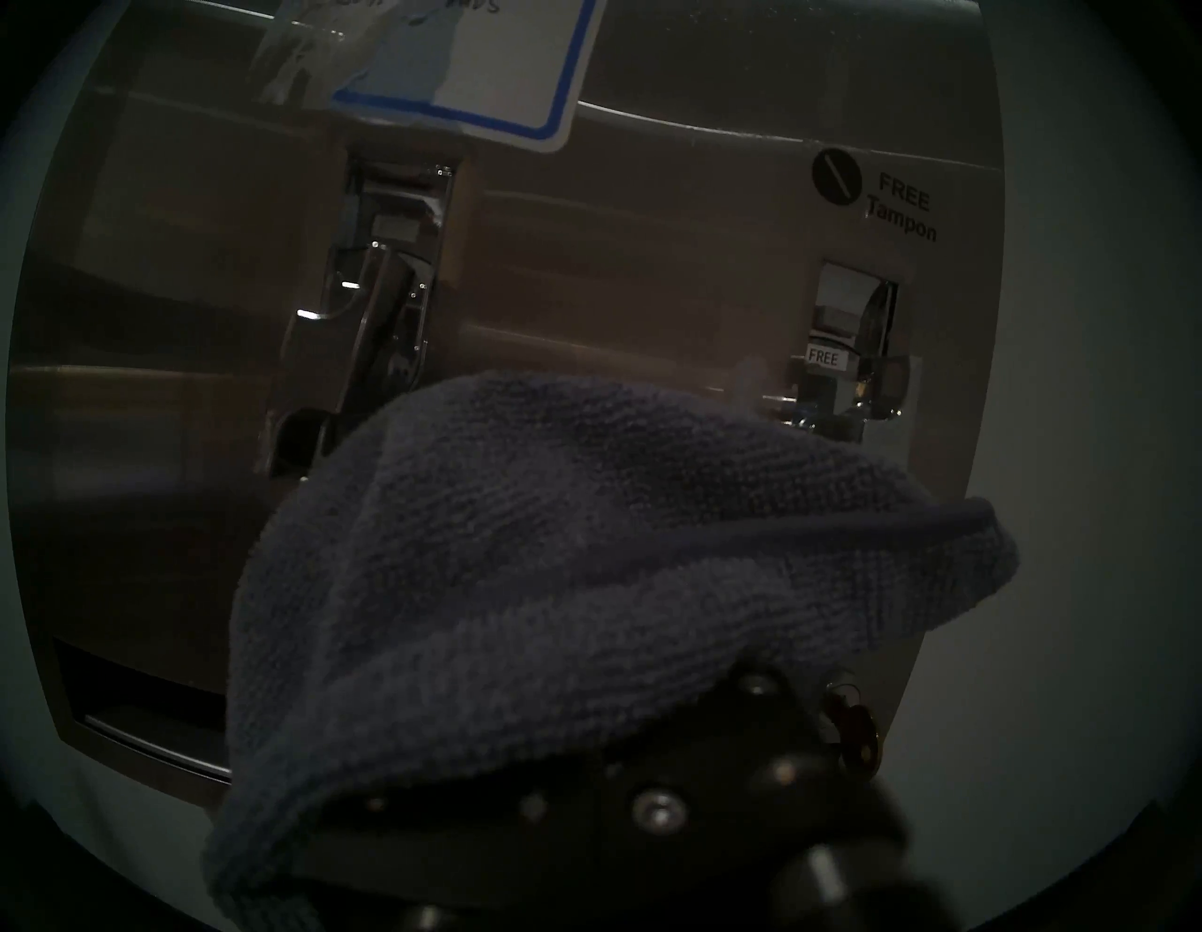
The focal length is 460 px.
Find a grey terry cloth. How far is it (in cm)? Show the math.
Location: (523, 564)
Opposite edges: (447, 382), (621, 736)
Apparent size = √((621 - 447)² + (736 - 382)²) = 394 px
True size ≈ 6.2 cm
Distance from the camera = focal length · true size / apparent size = 460 · 6.2 / 394 = 7.2 cm
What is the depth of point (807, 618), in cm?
7.2
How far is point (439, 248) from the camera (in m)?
0.101
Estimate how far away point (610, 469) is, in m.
0.078
